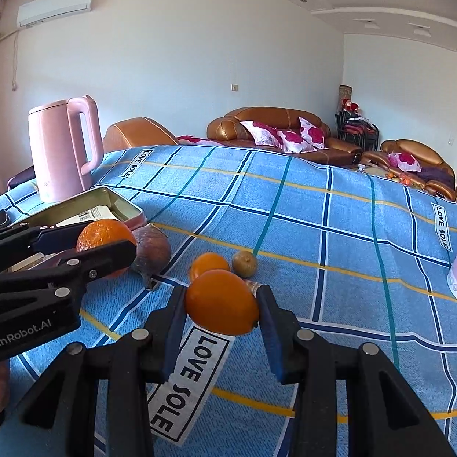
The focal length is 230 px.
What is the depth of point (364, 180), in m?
0.32
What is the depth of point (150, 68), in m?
1.81
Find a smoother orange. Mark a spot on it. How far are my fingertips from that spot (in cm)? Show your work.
Where the fingertips would meet: at (221, 294), depth ≈ 12.9 cm
Smoother orange: at (220, 302), depth ≈ 10.3 cm
Forward = object depth − fingertip depth = 10.3 − 12.9 = -2.6 cm
Right of the fingertips ≈ -0.1 cm
Down from the fingertips ≈ -0.4 cm
Straight-line distance = √(forward² + right² + down²) = √((-2.6)² + (-0.1)² + (-0.4)²) = 2.6 cm
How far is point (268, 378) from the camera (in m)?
0.13
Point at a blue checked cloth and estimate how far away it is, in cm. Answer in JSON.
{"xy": [346, 245], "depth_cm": 25.3}
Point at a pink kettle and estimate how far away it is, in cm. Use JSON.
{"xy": [63, 169], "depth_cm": 37.3}
